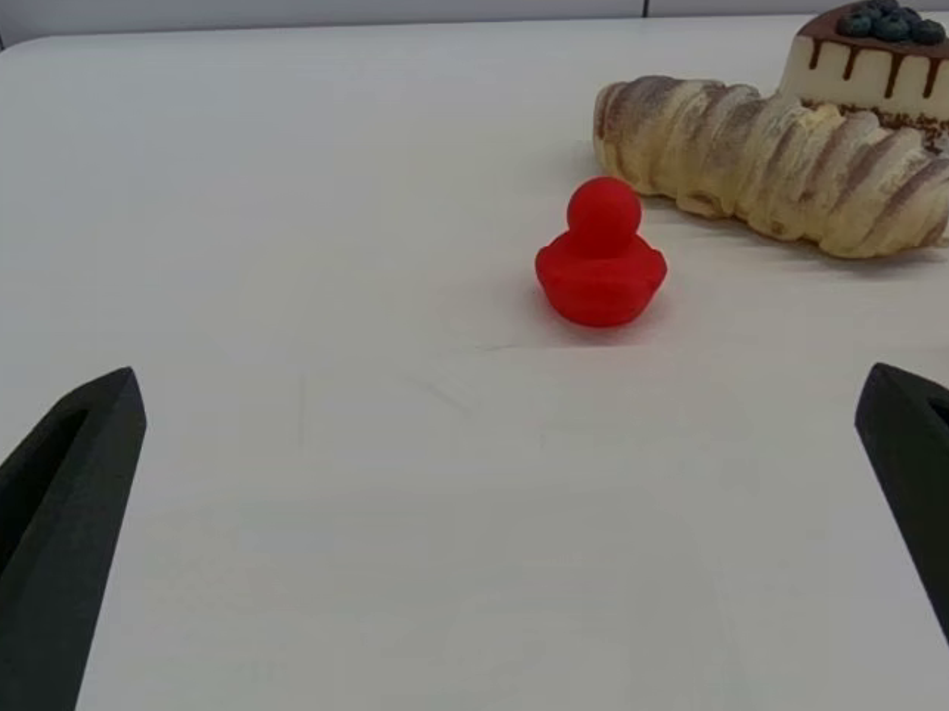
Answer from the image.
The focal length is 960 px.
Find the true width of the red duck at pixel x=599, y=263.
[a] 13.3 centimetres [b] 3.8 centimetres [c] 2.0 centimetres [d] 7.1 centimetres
[b]

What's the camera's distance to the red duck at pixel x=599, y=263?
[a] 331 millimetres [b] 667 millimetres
[a]

